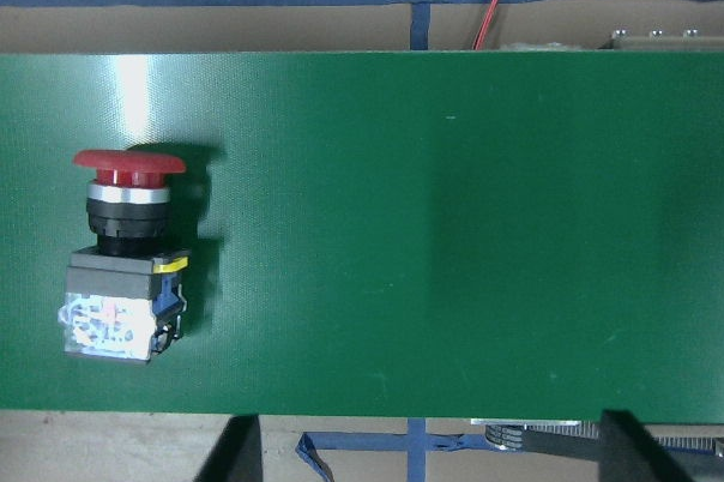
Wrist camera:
> I need to center on the red button at (120, 255). Shift left or right?
left
> Distance of the red button at (120, 255) from the lens? Use cm.
21.2 cm
> by how far is the red button at (120, 255) above or below the gripper axis in the wrist cam image
Use cm.
up by 4.0 cm
